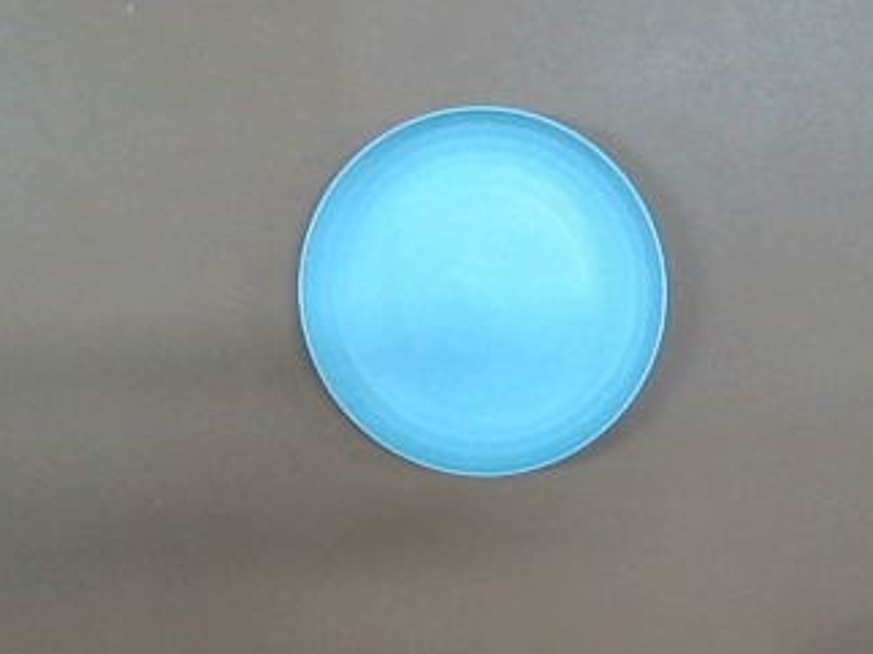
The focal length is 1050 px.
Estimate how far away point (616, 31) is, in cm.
55.6
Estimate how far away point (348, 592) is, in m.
0.64
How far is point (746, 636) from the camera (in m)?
0.63
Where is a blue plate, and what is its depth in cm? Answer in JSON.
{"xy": [486, 291], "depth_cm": 58.9}
